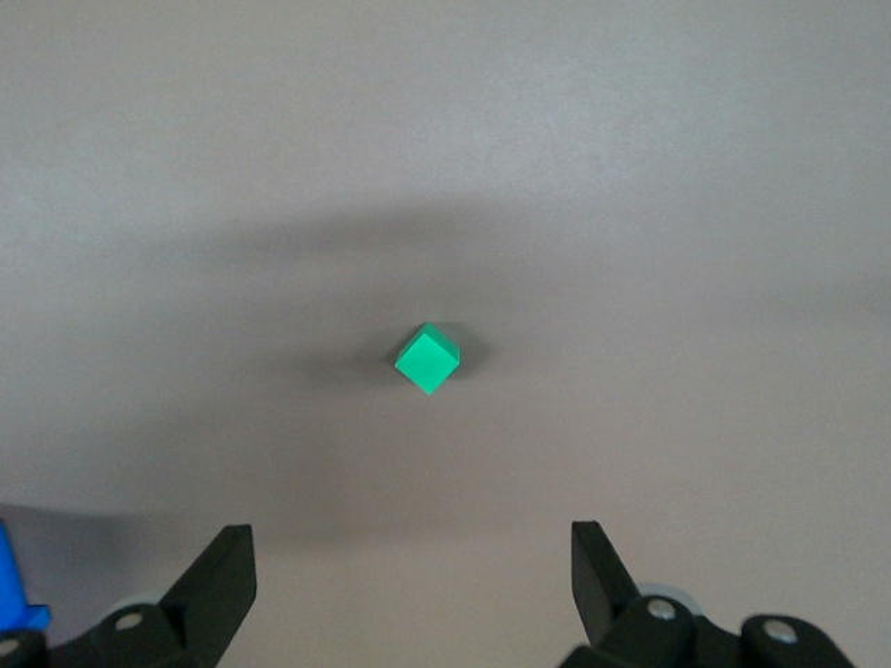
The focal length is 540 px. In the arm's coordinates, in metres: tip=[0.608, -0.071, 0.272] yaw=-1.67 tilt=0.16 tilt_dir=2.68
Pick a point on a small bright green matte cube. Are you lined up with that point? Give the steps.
Small bright green matte cube: pixel (428, 358)
Where the gripper would land: (450, 322)
Offset right in the image ≈ -0.016 m
Offset up in the image ≈ -0.020 m
Image right, in the arm's axes = (cos(yaw), sin(yaw)) = (cos(-1.67), sin(-1.67)) = (-0.099, -0.995)
Image up, in the arm's axes = (-sin(yaw), cos(yaw)) = (0.995, -0.099)
Move = offset right * image right + offset up * image up = -0.016 * (-0.099, -0.995) + (-0.020) * (0.995, -0.099) = (-0.018, 0.018) m
Target = tip + move = (0.608, -0.071) + (-0.018, 0.018) = (0.590, -0.053) m
Length of the move = sqrt((-0.018)^2 + 0.018^2) = 0.025 m
Lined up (within 0.02 m)? 0.025 >= 0.02, so no
